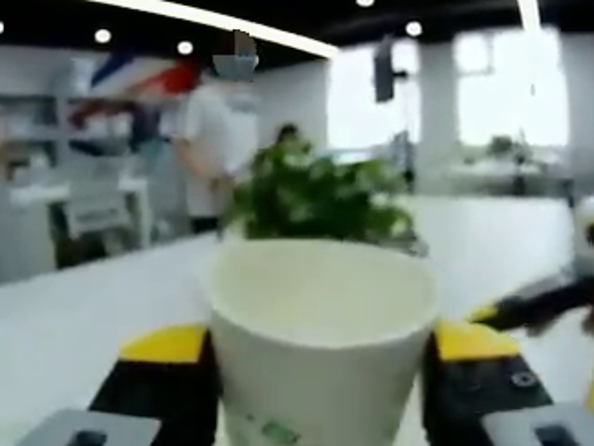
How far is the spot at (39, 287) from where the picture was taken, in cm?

81.3 cm

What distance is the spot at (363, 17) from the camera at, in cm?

469.9 cm

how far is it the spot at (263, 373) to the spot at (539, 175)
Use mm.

3185 mm

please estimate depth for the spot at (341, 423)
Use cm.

8.9 cm

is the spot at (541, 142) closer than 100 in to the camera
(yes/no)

no

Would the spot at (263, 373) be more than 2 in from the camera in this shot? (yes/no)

yes

